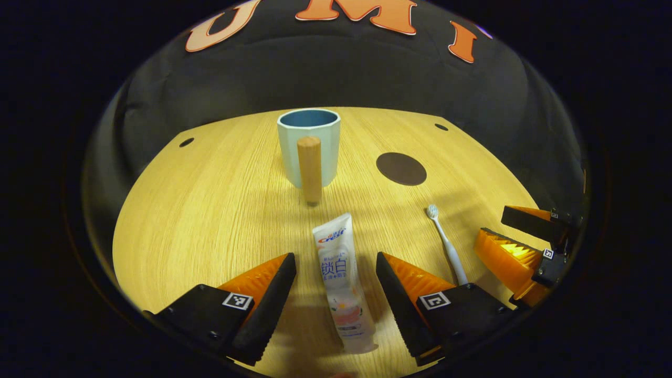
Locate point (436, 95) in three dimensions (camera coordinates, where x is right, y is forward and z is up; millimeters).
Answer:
(377, 446, 419)

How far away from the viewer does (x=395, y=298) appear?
0.284 feet

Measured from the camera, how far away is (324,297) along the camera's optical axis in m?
0.129

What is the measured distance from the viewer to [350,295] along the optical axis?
0.394ft

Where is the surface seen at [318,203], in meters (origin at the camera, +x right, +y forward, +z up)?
(-0.021, 0.207, -0.015)

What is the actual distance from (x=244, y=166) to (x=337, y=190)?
166 millimetres

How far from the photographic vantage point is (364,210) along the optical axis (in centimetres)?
20.1

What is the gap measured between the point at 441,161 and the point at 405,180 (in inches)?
5.00

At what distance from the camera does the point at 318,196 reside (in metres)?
0.189

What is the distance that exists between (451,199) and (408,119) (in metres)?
0.353

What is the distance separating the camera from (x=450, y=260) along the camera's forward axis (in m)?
0.151

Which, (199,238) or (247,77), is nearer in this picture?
(199,238)

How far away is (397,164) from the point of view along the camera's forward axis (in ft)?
0.876

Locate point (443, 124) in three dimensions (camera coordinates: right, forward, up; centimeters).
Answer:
(38.5, 46.6, 27.9)

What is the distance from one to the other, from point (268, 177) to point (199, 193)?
0.125 m

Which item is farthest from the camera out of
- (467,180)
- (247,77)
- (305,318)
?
(247,77)

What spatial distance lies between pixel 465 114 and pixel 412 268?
0.792 metres

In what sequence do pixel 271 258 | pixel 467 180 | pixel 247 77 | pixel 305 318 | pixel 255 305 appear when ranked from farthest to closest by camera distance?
1. pixel 247 77
2. pixel 467 180
3. pixel 271 258
4. pixel 305 318
5. pixel 255 305

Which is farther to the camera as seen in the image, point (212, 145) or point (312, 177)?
point (212, 145)

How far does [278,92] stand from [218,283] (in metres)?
0.551

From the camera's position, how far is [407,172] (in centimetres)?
25.3

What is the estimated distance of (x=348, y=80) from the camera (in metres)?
0.412

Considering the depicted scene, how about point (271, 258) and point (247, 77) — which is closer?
point (271, 258)
